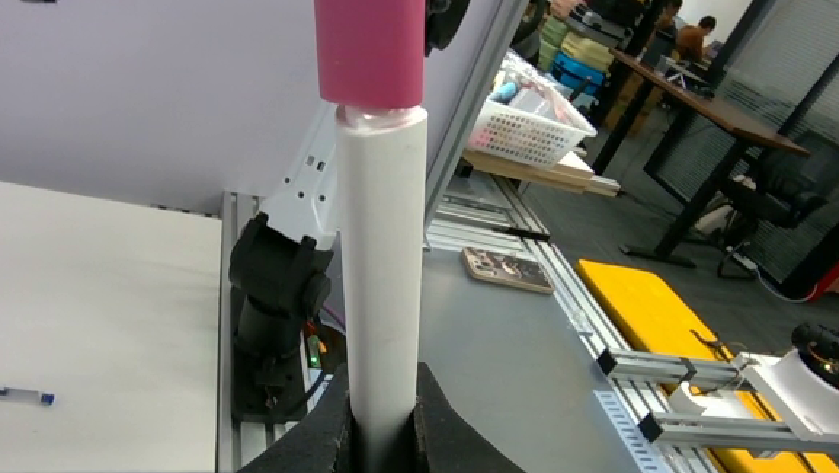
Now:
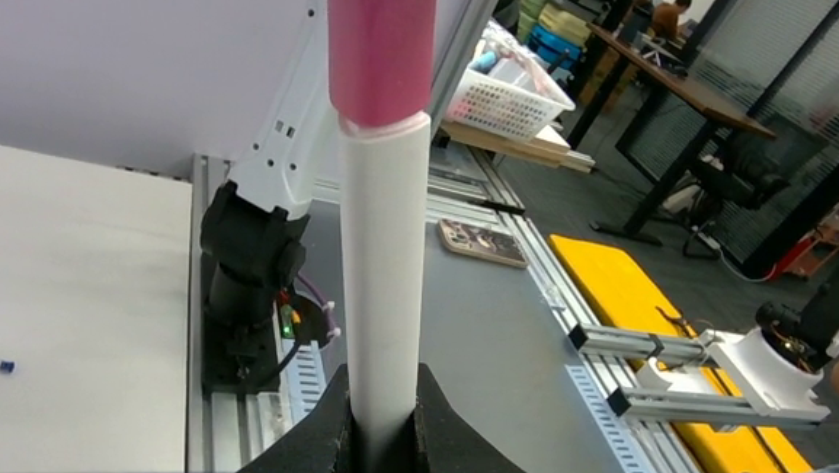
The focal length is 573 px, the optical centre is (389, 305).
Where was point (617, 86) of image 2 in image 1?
[642, 109]
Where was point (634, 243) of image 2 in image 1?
[666, 266]
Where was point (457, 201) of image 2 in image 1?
[481, 229]
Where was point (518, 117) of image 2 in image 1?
[540, 144]
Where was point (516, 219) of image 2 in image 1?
[542, 245]
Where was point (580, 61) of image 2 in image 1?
[605, 87]
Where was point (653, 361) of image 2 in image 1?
[686, 385]
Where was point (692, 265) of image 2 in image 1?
[728, 286]
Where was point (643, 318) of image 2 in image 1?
[677, 341]
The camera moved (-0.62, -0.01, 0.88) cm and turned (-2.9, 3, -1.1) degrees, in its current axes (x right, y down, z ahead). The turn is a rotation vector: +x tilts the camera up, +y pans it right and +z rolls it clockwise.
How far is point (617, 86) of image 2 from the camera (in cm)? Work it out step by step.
In image 1: (642, 109)
Lens distortion: small
With the camera's turn undone = (642, 109) rotated by (2.9, -3, 1.1) degrees = (615, 85)
Shift in x = 615 − 617 = -2 px, too small to triangulate
Estimated depth ≈ 417.7 cm
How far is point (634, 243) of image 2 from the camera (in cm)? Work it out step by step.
In image 1: (666, 266)
Lens distortion: small
With the camera's turn undone = (666, 266) rotated by (2.9, -3, 1.1) degrees = (632, 243)
Shift in x = 632 − 634 = -2 px, too small to triangulate
Estimated depth ≈ 354.7 cm
